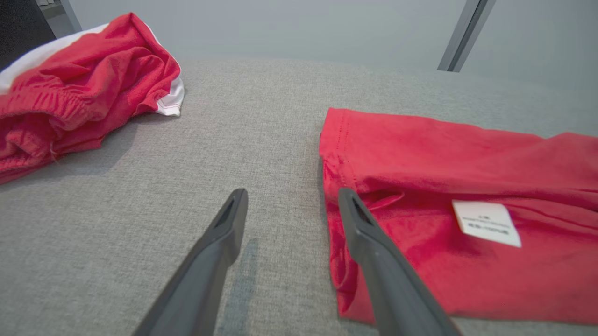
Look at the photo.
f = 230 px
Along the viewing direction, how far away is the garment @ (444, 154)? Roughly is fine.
6 inches

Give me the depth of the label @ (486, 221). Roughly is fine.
4 inches

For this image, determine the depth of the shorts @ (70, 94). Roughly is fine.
5 inches

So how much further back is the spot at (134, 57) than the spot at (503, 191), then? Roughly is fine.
3 inches

